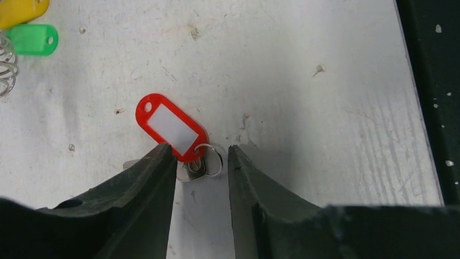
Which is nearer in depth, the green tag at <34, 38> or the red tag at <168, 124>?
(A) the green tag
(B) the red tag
(B)
